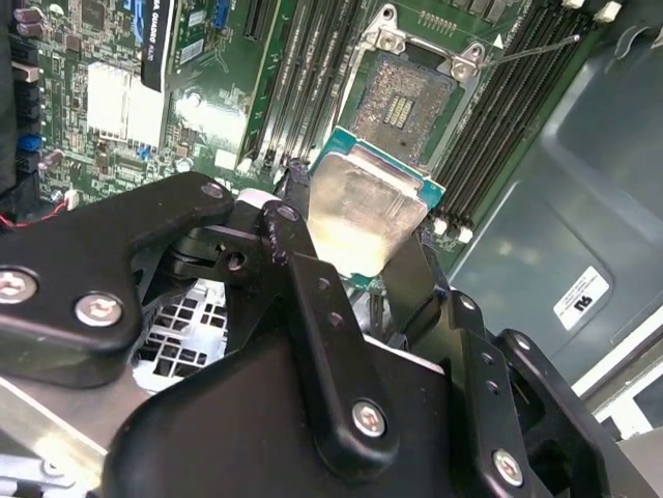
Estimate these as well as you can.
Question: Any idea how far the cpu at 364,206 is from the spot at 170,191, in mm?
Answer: About 68mm

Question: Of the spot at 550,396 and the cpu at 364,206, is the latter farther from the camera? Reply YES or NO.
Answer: YES

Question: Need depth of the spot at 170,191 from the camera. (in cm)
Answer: About 9.6cm

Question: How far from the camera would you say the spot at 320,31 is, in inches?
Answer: About 9.0in

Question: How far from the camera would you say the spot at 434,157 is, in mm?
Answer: About 271mm

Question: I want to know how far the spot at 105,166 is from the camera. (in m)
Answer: About 0.275m

